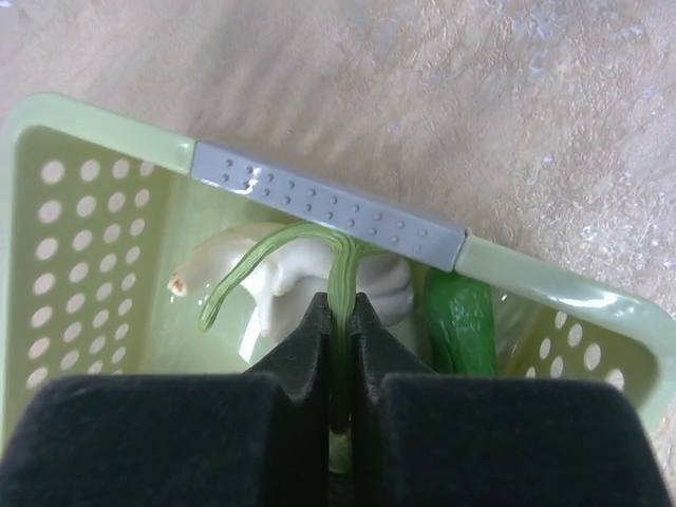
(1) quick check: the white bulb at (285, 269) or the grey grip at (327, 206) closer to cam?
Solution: The grey grip.
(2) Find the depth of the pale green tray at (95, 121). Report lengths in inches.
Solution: 4.7 inches.
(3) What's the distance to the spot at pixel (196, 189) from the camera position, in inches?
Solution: 8.2 inches.
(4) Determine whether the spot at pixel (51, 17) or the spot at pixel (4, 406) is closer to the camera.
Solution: The spot at pixel (4, 406).
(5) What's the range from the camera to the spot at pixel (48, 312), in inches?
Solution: 6.5 inches.
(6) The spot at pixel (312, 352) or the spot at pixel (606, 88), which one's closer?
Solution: The spot at pixel (312, 352).
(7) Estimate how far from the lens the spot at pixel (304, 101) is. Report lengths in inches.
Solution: 7.5 inches.
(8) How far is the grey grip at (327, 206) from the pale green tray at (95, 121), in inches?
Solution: 2.9 inches.
